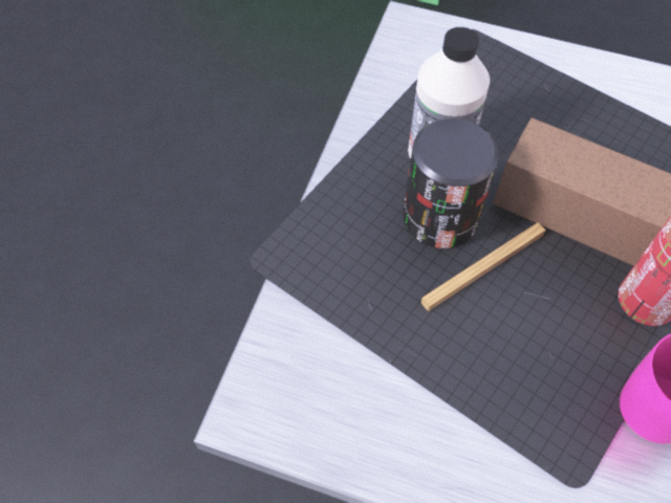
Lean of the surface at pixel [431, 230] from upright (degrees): 0°
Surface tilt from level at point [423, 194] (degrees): 90°
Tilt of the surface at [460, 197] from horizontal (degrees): 90°
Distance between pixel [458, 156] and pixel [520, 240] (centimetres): 12 cm
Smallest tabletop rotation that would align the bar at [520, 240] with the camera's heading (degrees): 55°
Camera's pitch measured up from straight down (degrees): 31°
